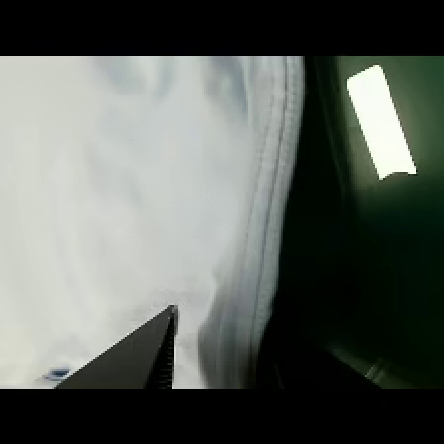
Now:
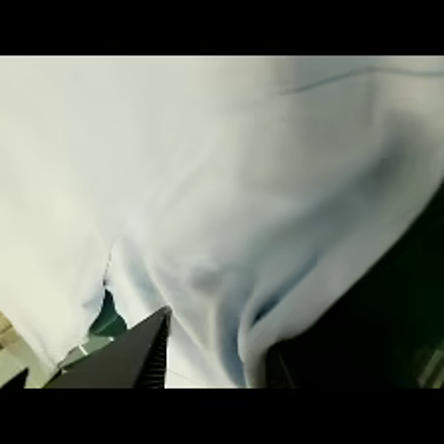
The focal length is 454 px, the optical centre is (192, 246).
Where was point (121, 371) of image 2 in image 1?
on the gripper
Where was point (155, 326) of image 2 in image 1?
on the gripper
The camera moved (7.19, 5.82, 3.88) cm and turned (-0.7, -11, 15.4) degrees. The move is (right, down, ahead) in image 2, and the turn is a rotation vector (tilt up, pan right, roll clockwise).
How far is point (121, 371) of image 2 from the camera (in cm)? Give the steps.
In image 1: it moves with the camera, so can't triangulate
Estimated depth ≈ 11.4 cm
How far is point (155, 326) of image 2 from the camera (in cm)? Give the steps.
In image 1: it moves with the camera, so can't triangulate
Estimated depth ≈ 14.5 cm
